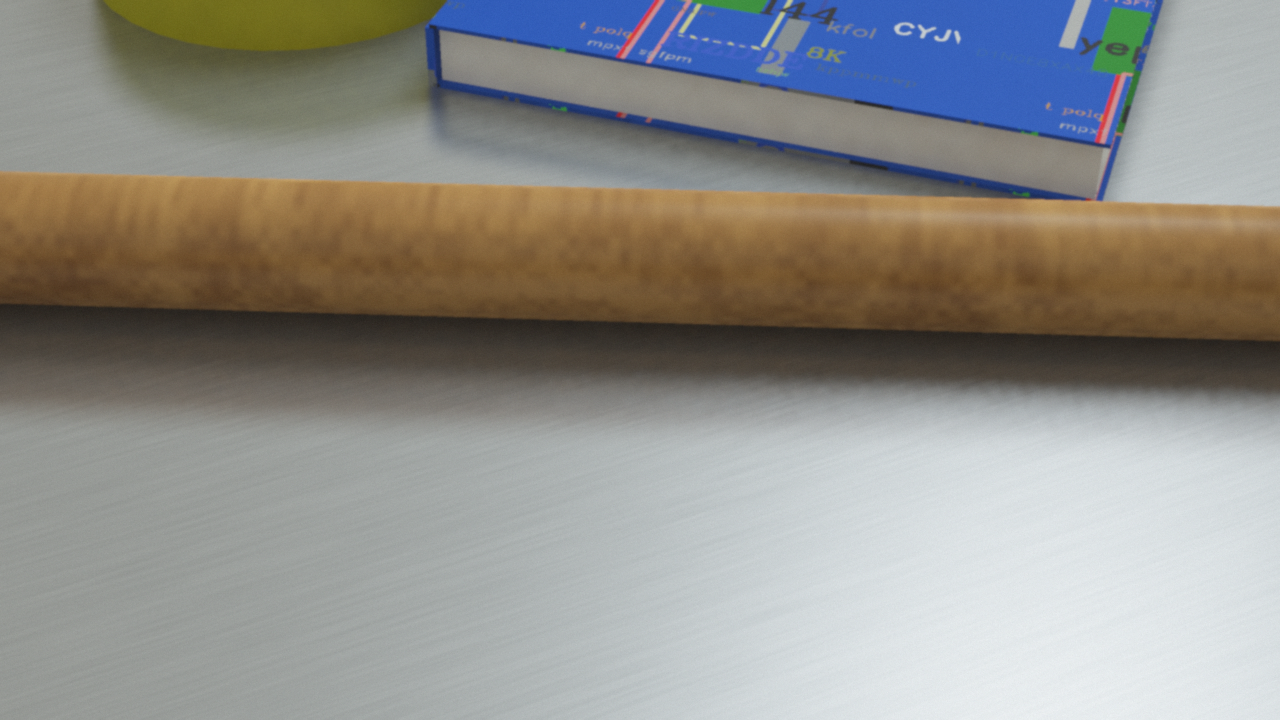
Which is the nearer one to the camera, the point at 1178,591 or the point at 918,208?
the point at 1178,591

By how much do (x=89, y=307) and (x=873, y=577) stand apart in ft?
0.53

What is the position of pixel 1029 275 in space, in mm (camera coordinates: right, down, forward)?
(70, -15, 378)

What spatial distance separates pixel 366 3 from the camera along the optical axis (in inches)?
18.76

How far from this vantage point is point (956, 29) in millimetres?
455

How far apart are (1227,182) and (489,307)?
0.16 m

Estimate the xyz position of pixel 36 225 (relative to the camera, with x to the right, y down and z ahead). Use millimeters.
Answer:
(-110, -25, 384)

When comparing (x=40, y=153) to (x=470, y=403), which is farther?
(x=40, y=153)

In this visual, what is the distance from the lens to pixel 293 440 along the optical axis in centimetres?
37.0

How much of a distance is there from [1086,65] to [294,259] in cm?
17.4

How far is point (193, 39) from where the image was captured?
1.573ft

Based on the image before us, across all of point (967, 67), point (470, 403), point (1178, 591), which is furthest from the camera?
point (967, 67)

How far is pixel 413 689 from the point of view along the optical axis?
1.063ft

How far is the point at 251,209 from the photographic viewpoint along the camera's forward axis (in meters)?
0.38

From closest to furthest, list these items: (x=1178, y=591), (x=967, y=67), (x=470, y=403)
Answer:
(x=1178, y=591)
(x=470, y=403)
(x=967, y=67)

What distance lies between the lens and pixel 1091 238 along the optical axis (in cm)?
37.9

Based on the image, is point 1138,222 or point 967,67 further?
point 967,67

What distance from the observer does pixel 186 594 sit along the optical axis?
34.0 centimetres

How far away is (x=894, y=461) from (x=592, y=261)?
0.07 meters

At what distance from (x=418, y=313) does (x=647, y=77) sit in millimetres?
88

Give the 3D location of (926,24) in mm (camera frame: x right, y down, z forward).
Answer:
(62, -73, 457)

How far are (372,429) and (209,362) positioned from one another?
37 millimetres

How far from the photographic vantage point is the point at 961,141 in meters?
0.43
